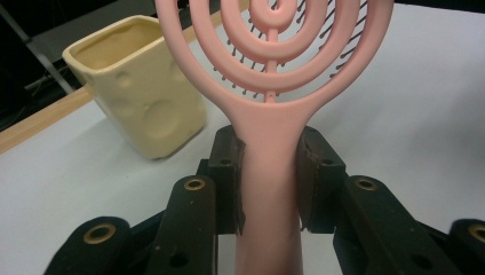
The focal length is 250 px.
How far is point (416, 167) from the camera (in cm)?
20.9
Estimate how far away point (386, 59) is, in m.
0.311
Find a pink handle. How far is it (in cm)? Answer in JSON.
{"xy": [269, 172], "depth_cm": 7.8}
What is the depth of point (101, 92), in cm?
19.1
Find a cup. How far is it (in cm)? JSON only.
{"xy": [140, 91], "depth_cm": 19.9}
